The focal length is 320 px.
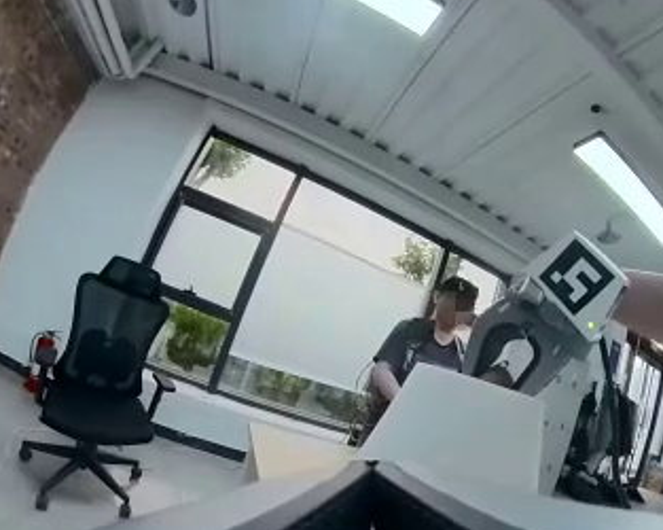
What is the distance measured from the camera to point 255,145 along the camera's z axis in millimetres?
2978

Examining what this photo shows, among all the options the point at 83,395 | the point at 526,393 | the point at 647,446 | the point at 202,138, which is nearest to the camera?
the point at 526,393

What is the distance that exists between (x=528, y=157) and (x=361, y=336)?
2086 mm

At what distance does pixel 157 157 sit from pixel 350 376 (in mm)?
2540

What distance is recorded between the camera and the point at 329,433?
8.441 ft

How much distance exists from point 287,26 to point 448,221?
7.072 ft

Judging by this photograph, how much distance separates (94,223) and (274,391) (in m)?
2.041

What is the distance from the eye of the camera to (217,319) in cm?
266.5

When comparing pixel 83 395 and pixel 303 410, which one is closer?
pixel 83 395

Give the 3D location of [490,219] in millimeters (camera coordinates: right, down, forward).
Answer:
(1586, -488, 2993)

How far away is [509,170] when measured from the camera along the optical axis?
7.750 ft

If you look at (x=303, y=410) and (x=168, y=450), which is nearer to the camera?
(x=168, y=450)

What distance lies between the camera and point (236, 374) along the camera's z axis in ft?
8.593

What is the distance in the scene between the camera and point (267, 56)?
89.12 inches

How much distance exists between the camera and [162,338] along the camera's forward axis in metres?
2.563

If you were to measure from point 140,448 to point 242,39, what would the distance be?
2984mm

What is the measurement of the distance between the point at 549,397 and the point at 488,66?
9.361 ft

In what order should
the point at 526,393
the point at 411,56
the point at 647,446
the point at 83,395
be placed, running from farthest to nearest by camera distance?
the point at 647,446, the point at 411,56, the point at 83,395, the point at 526,393

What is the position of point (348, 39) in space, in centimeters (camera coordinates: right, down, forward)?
(8.1, -146.6, 188.0)

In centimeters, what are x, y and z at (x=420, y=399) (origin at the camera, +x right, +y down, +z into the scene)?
(8.3, 12.7, 27.6)

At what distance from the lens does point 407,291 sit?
311.5 cm

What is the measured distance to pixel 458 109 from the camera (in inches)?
80.78

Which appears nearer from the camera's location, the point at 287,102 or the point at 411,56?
the point at 411,56
